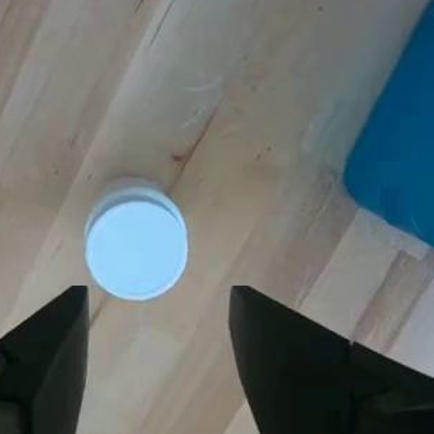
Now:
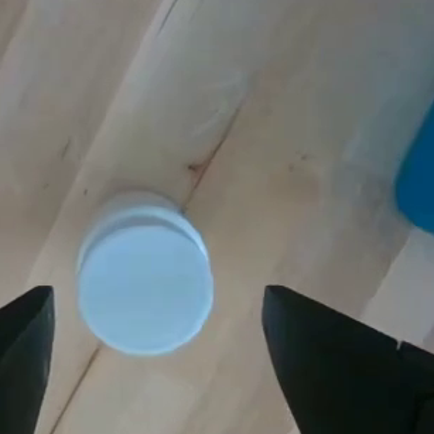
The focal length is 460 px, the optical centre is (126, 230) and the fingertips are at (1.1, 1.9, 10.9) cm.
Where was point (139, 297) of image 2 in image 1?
[133, 254]
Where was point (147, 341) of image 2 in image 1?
[139, 287]
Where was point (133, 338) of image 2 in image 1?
[129, 285]
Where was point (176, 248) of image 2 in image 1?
[161, 221]
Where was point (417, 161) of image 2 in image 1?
[361, 154]
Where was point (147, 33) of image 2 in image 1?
[140, 46]
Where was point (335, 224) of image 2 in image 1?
[295, 203]
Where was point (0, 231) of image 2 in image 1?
[18, 209]
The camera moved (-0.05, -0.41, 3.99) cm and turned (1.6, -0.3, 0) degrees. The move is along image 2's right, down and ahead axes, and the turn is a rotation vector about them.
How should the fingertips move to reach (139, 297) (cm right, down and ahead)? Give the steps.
In image 1: (133, 254)
Lens distortion: small
Without the rotation = (133, 254) rotated by (-1.6, 0.3, 0) degrees = (135, 267)
Shift in y = 267 - 297 = -30 px
Pixels from centre = 267 - 230 = 37 px
Depth = (focal length × move down - pixels from centre × move ahead) / shift = (460 × (-0.41) - 37 × 3.99) / (-30) = (-188.6 - 147.63) / (-30) = -336.23 / (-30) = 11.2 cm
Right of the camera = (x - centre x) × depth / focal length = (139 - 126) × 11.2 / 460 = 0.3 cm
Down from the camera = (y - centre y) × depth / focal length = (297 - 230) × 11.2 / 460 = 1.6 cm
Offset = (right, down, depth) - fingertips = (0.3, 1.6, 11.2) - (1.1, 1.9, 10.9) = (-0.8, -0.3, 0.3) cm
Between the fingers? yes
